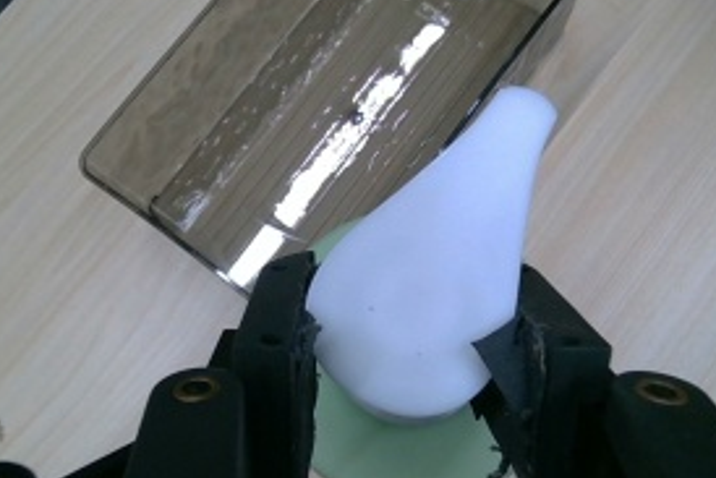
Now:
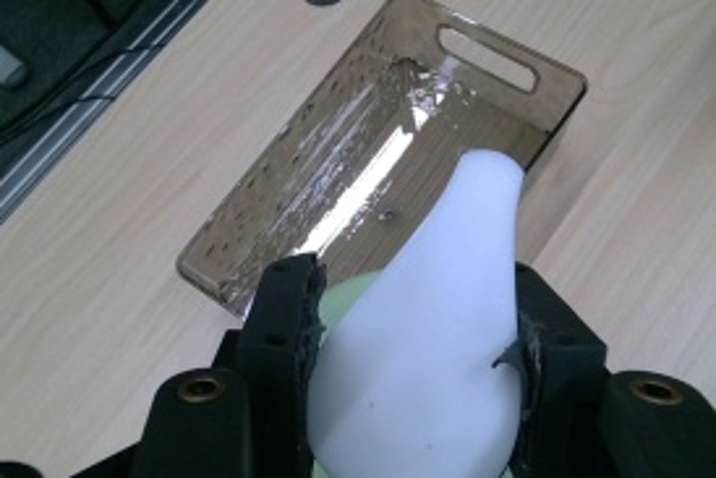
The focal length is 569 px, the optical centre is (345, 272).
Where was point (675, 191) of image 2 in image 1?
[703, 88]
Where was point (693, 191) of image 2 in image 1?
out of view
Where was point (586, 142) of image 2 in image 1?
[597, 28]
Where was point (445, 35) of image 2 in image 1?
out of view
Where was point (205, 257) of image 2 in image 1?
[121, 157]
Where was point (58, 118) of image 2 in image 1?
hidden
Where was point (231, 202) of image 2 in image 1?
[152, 84]
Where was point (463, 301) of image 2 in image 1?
moved
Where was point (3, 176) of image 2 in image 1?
out of view
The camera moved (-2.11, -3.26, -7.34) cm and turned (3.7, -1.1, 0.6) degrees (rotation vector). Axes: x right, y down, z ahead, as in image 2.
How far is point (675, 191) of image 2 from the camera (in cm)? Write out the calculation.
In image 1: (703, 88)
Lens distortion: small
With the camera's turn undone = (703, 88) rotated by (-3.7, 1.1, -0.6) degrees = (710, 122)
Shift in y = 122 - 191 = -69 px
Pixels from centre = 122 - 272 = -150 px
Depth = (focal length * move down - pixels from centre * move ahead) / shift = (569 * (-3.26) - (-150) * (-7.34)) / (-69) = (-1854.94 - 1101) / (-69) = -2955.94 / (-69) = 42.8 cm
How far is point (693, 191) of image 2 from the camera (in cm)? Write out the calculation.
In image 1: out of view, so can't triangulate
Estimated depth ~ 41.7 cm
